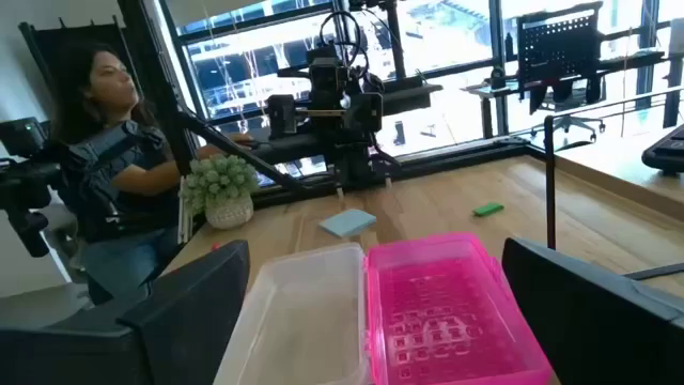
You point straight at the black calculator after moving 18.8 cm right and 0.2 cm up.
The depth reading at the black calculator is 21.6 cm.
